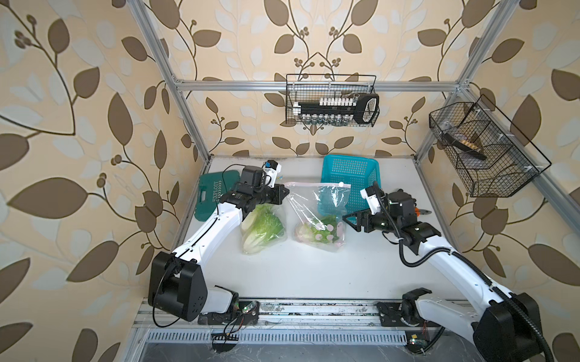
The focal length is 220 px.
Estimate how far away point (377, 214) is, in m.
0.709
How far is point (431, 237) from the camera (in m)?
0.563
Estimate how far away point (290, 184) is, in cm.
82.9
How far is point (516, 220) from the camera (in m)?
0.707
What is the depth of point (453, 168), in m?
0.766
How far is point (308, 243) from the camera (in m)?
0.855
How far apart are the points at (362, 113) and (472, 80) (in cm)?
46.6
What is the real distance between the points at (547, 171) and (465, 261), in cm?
40.1
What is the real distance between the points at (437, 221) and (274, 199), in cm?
74.7
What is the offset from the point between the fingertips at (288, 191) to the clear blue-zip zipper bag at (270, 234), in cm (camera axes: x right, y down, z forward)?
-6.9, 16.8, 2.2
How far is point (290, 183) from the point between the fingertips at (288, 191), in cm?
2.9
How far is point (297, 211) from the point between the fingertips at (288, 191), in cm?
8.2
